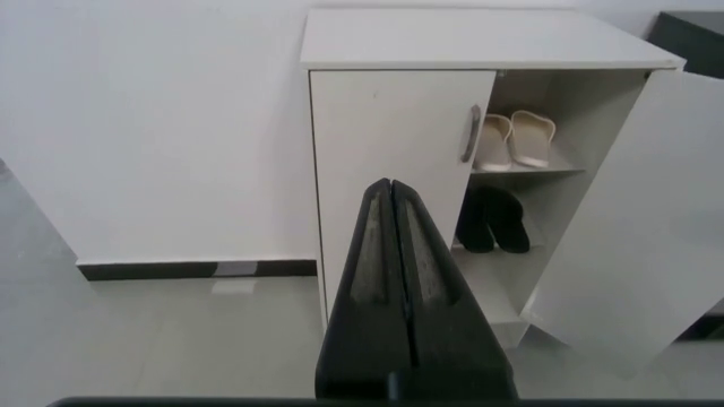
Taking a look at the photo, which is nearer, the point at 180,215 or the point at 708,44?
the point at 708,44

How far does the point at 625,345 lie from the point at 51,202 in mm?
1240

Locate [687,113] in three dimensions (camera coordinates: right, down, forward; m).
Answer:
(0.419, -0.121, 0.468)

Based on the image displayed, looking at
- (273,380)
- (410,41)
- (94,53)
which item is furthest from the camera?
(273,380)

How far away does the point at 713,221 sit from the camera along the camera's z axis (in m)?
0.505

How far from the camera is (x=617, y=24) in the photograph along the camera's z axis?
2.173 ft

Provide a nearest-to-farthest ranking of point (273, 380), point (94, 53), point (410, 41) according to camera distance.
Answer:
point (410, 41) < point (94, 53) < point (273, 380)

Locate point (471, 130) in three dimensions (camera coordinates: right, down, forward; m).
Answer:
(0.150, -0.104, 0.500)

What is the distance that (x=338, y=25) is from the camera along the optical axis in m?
0.539

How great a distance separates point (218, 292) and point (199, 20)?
0.676 metres

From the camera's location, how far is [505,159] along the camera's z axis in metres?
0.592

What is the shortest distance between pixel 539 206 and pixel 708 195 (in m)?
0.286

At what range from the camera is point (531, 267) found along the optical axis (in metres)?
0.782

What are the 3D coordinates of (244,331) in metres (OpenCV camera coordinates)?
(-0.287, 0.309, 0.919)

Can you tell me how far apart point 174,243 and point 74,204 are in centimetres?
23.2

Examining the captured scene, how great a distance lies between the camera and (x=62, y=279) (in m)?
1.016

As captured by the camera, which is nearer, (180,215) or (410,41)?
(410,41)

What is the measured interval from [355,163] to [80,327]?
0.872 metres

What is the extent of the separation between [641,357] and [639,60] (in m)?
0.537

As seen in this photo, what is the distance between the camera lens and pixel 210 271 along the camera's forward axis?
40.12 inches

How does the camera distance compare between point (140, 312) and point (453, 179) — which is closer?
point (453, 179)

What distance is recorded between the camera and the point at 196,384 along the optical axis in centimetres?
82.2

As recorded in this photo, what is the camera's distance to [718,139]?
1.514 ft
